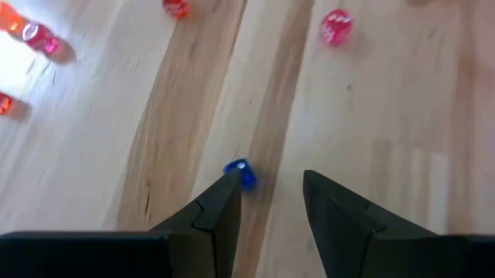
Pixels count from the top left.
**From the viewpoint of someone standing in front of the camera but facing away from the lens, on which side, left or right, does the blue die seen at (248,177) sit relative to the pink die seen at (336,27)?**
Left.

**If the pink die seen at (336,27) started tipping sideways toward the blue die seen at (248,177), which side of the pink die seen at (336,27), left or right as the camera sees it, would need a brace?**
Left.

